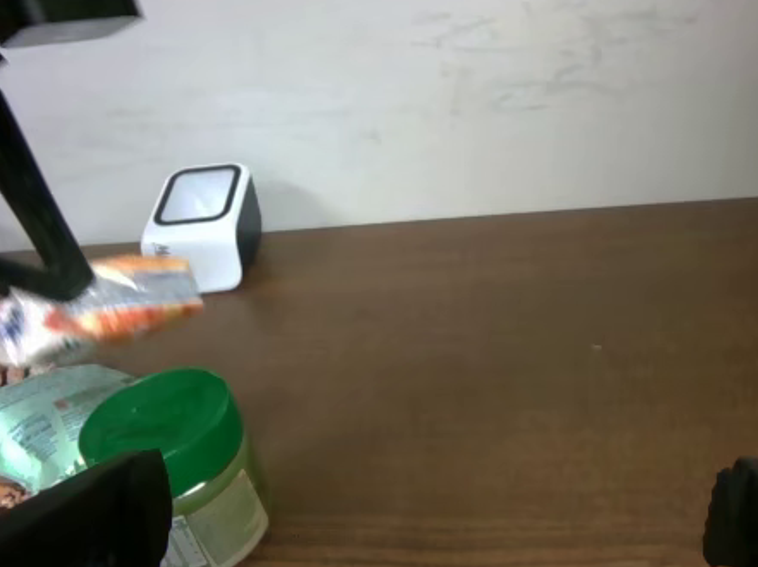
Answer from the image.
Am I, at my fingertips, closer than 0.15 meters to the green lid near (174, 414)? No
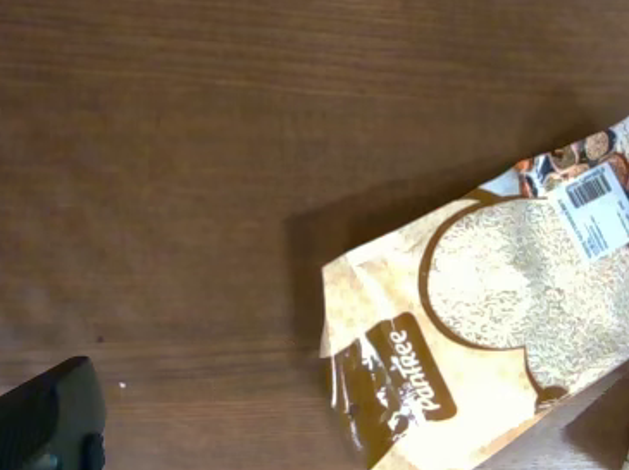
Am I, at my fingertips, closer than 0.2 meters to the barcode label near (600, 221)? No
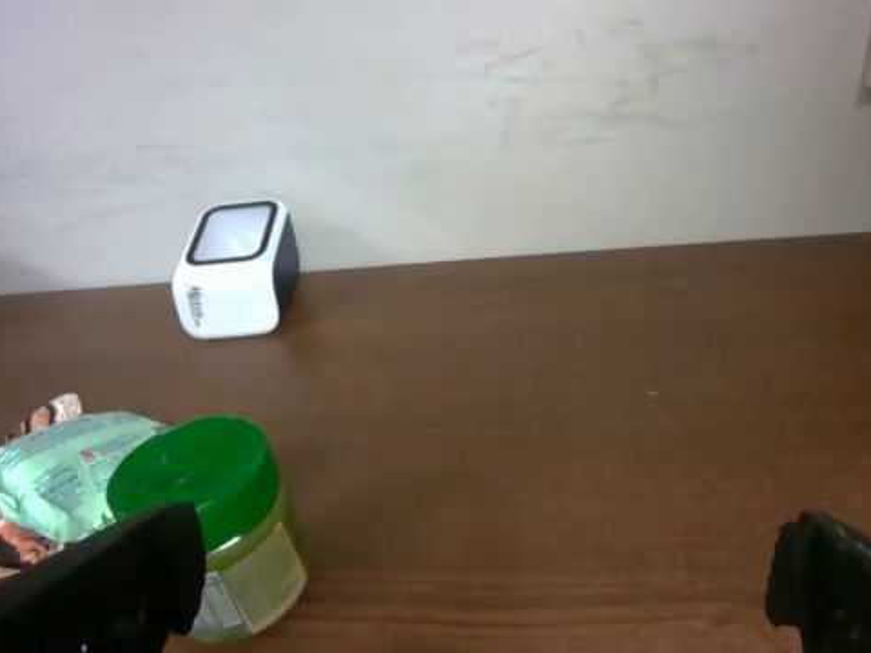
Am I, at my fingertips, closer than 0.2 meters to the pale blue-green packet near (39, 479)? No
